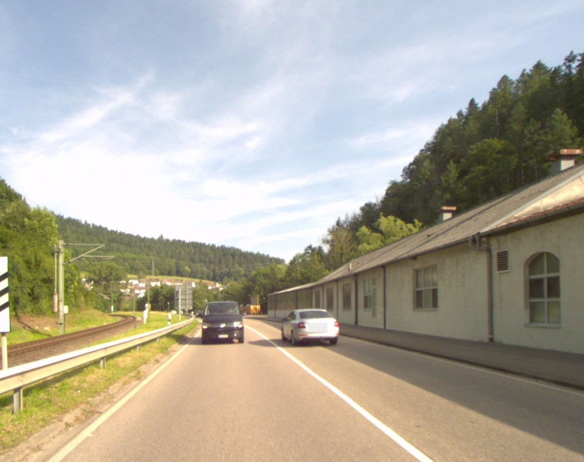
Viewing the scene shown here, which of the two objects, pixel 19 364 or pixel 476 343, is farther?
pixel 476 343

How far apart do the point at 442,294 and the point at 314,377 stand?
439 inches

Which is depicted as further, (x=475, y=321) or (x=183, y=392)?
(x=475, y=321)

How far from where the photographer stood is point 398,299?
23.6 meters

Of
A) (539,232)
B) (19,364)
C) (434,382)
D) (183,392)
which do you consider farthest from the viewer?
(539,232)

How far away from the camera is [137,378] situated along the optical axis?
907 cm

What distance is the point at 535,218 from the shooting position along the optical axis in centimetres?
1378

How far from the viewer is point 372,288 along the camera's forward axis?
27.8 meters

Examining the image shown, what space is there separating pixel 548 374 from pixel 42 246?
45.3 meters

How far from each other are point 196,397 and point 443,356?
7514 mm

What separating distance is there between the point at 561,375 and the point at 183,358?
400 inches

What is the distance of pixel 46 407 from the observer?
5.61m

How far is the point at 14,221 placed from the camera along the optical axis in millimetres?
45587

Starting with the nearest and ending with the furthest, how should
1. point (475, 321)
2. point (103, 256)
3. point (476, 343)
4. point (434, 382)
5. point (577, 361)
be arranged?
point (434, 382) < point (577, 361) < point (476, 343) < point (475, 321) < point (103, 256)

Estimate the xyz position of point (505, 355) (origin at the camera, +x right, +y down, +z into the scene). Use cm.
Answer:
(571, 352, 1214)

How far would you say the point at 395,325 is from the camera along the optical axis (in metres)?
23.8

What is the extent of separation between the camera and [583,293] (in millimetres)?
12051

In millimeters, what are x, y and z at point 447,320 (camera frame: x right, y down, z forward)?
(6273, 3847, 18307)

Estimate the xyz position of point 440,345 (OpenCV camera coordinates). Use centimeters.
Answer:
(495, 403, 1492)

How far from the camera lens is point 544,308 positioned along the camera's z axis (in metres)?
14.0

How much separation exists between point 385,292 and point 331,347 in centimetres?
1014

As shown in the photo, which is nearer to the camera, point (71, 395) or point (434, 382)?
point (71, 395)

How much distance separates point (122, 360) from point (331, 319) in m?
6.84
